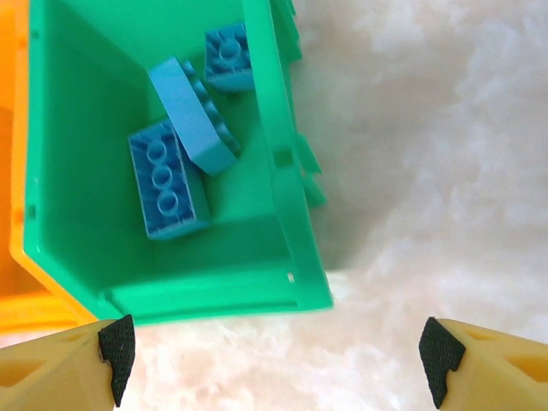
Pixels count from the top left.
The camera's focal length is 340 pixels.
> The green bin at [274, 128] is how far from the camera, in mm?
117mm
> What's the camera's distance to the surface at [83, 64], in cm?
18.2cm
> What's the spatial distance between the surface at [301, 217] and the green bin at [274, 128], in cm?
3.2cm
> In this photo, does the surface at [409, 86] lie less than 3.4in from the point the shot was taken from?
no
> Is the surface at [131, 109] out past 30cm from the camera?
no
